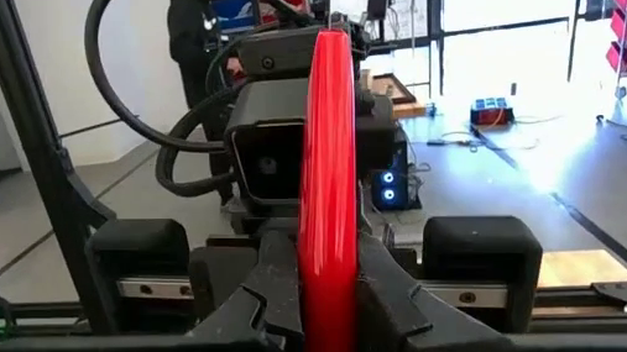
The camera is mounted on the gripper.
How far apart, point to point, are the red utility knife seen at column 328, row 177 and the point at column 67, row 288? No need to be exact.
2613 millimeters.
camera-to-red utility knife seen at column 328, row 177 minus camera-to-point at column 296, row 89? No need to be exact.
-82 millimeters.
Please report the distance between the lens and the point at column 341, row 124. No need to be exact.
92 millimeters.
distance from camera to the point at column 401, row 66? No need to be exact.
3926 millimeters.
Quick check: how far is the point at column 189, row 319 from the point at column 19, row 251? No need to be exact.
3194 millimeters.
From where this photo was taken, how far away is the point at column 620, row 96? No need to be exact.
3736 millimeters.
